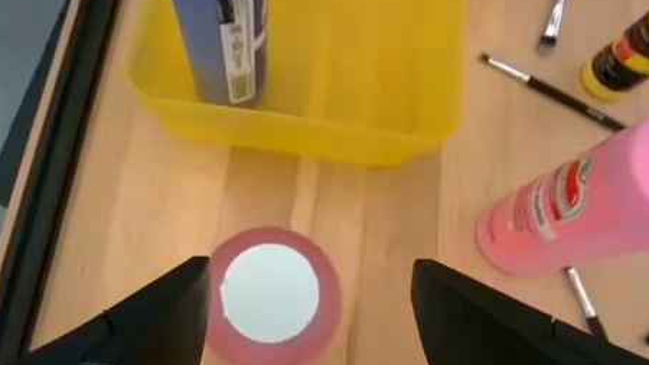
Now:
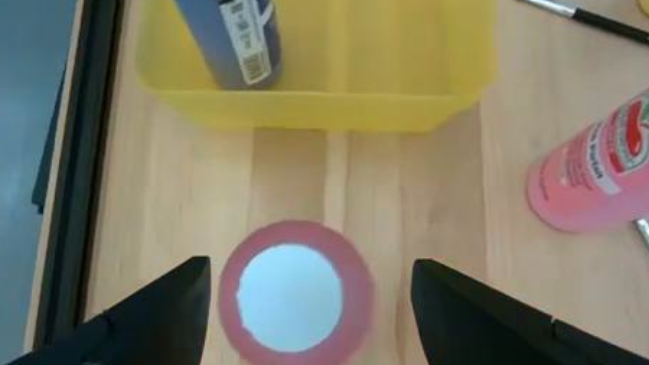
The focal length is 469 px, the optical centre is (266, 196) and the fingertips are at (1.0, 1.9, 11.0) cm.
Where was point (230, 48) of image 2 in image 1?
[221, 65]
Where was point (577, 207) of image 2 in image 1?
[520, 250]
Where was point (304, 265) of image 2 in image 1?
[286, 264]
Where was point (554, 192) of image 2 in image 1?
[500, 235]
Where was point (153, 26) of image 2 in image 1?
[149, 35]
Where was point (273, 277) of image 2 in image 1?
[256, 274]
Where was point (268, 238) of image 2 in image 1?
[252, 240]
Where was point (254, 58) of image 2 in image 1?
[242, 78]
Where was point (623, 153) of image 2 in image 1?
[562, 204]
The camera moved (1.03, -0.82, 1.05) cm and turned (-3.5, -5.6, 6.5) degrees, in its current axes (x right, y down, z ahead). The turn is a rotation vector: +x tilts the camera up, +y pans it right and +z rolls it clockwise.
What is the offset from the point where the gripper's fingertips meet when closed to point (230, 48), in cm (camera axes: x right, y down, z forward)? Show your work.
Same point in image 1: (221, 65)
Lens distortion: small
Without the rotation = (221, 65) rotated by (3.5, 5.6, -6.5) degrees = (250, 38)
Parallax in x = 250 - 230 = 20 px
Pixels from centre = 250 - 266 = -16 px
Depth = (focal length · move right - pixels from centre · move ahead) / parallax = (469 · 1.03 - (-16) · 1.05) / 20 = (483.07 - (-16.8)) / 20 = 499.87 / 20 = 25.0 cm
Right of the camera = (x - centre x) · depth / focal length = (230 - 266) · 25.0 / 469 = -1.9 cm
Down from the camera = (y - centre y) · depth / focal length = (48 - 196) · 25.0 / 469 = -7.9 cm
Offset = (right, down, depth) - fingertips = (-1.9, -7.9, 25.0) - (1.0, 1.9, 11.0) = (-2.9, -9.8, 14.0) cm
Between the fingers? no
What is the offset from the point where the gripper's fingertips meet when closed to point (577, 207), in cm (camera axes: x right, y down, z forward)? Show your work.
Same point in image 1: (520, 250)
Lens distortion: small
Without the rotation = (520, 250) rotated by (3.5, 5.6, -6.5) degrees = (585, 190)
Parallax in y = 190 - 207 = -17 px
Pixels from centre = 190 - 196 = -6 px
Depth = (focal length · move down - pixels from centre · move ahead) / parallax = (469 · (-0.82) - (-6) · 1.05) / (-17) = (-384.58 - (-6.3)) / (-17) = -378.28 / (-17) = 22.3 cm
Right of the camera ≈ 15.0 cm
Down from the camera ≈ 0.5 cm
Offset = (right, down, depth) - fingertips = (15.0, 0.5, 22.3) - (1.0, 1.9, 11.0) = (14.0, -1.4, 11.3) cm
Between the fingers? no
